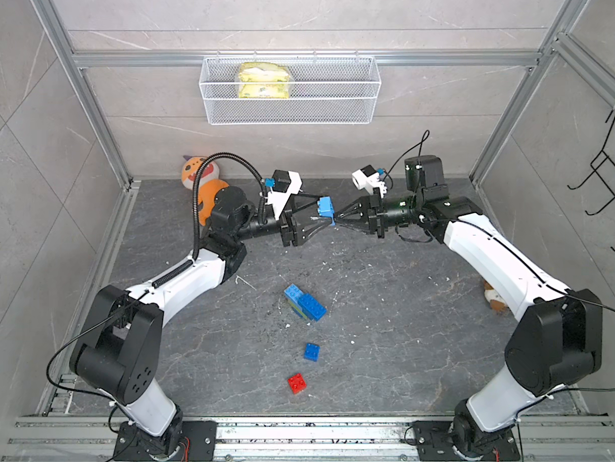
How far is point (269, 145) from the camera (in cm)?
116.8
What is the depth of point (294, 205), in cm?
76.0
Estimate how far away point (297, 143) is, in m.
1.166
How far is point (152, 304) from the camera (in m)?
0.488
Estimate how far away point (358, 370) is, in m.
0.848
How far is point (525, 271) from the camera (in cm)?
50.5
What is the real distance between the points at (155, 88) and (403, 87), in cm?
68.5
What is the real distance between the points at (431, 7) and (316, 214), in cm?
57.8
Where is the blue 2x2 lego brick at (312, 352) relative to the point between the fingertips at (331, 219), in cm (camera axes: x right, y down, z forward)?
-3.2, 30.9, 10.0
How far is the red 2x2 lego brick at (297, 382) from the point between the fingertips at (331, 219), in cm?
37.3
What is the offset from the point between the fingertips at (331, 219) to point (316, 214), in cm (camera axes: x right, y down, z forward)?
-3.6, -1.0, -4.6
